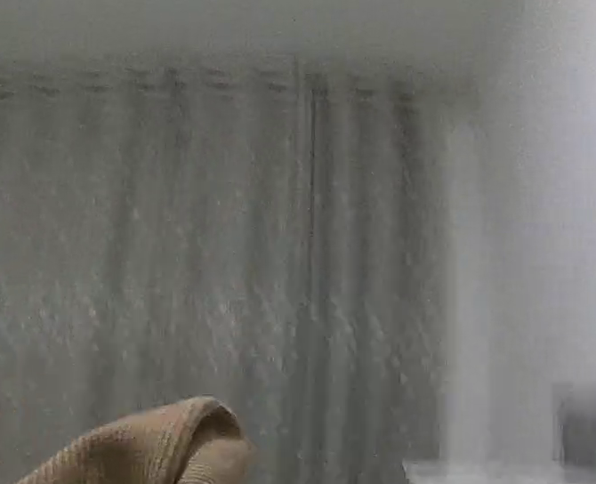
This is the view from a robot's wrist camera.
### Check if the surface at (341,353) is closer to camera than the surface at (557,382). Answer yes or no.
No

### Estimate the distance from the camera to the surface at (514,26). Measure in m. Leave out the unit.
2.43

### How far into the scene is the surface at (423,257), counting from the camera, in m? Leave out the unit.
2.83

### Please report the distance between the lens and the surface at (167,370). Measure in m. Leave out the unit.
2.59

### What depth does the camera see the surface at (236,295) at, in m? Leave out the unit.
2.72

### Depth of the surface at (103,97) from the viewer, in m? Leave out the unit.
3.09

### dist the surface at (423,257) to the surface at (514,26), in m? Leave out the unit.
1.05

